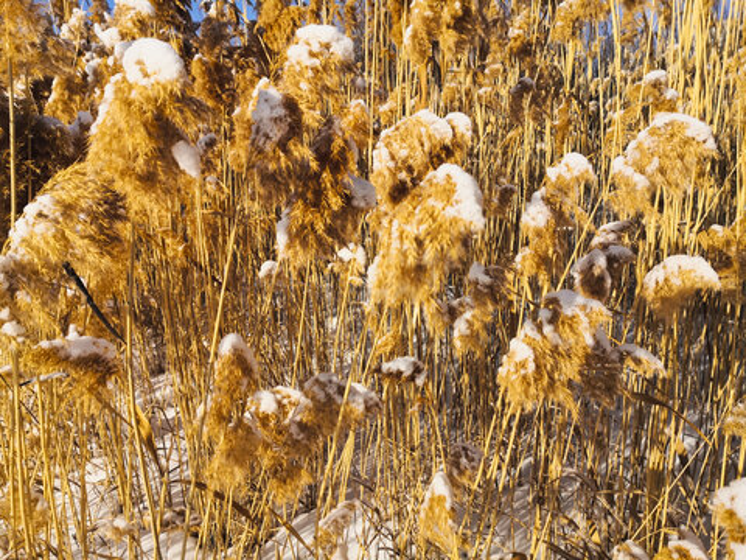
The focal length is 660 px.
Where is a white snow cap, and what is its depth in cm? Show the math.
Position in the image: (678, 269)
Edges: (645, 274), (717, 273)
Apparent span = √((717 - 645)² + (274 - 273)²) = 72 px
True span ≈ 12.7 cm
Distance = focal length × true span / apparent span = 660 × 12.7 / 72 = 116.4 cm
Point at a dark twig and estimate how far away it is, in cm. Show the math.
Position in the image: (90, 301)
Edges: (64, 263), (120, 341)
Apparent span = √((120 - 64)² + (341 - 263)²) = 96 px
True span ≈ 13.2 cm
Distance = focal length × true span / apparent span = 660 × 13.2 / 96 = 90.8 cm
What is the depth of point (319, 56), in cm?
92.7
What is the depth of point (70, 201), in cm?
82.9
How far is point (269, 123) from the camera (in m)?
0.874
